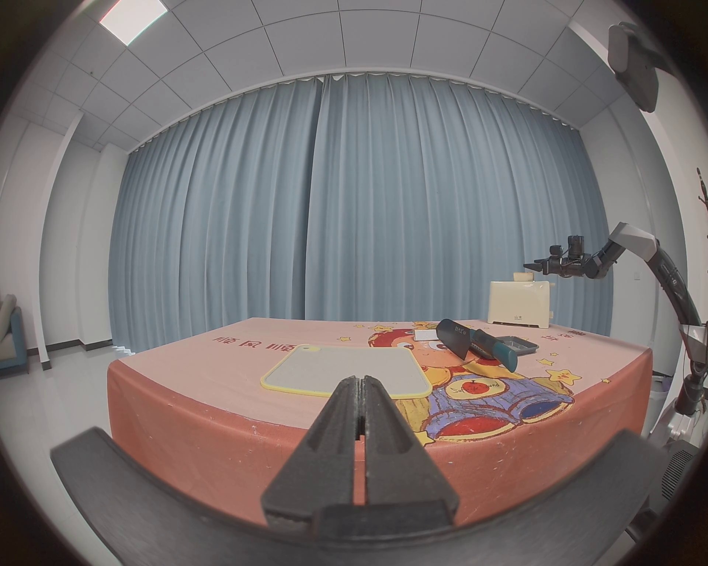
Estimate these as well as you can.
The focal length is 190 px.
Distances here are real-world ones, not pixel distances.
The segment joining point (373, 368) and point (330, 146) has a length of 149.0 centimeters.
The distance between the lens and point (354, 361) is 34.6 centimeters.
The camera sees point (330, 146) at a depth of 124.1 centimeters.
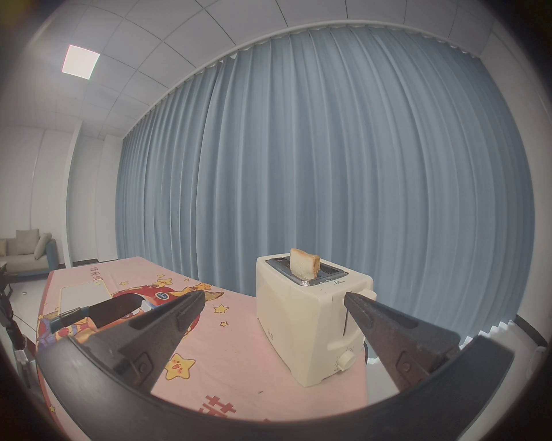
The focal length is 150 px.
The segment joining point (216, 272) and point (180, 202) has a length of 70.8 centimeters.
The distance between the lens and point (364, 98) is 68.9 centimeters.
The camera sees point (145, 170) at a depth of 156.8 centimeters.
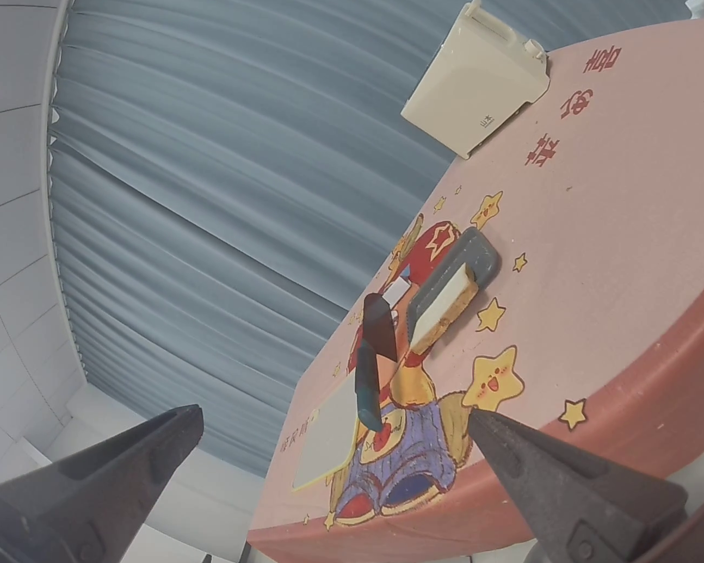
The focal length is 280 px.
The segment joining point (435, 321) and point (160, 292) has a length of 183.8 centimeters.
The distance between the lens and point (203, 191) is 119.1 centimeters.
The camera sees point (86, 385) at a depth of 266.0 centimeters.
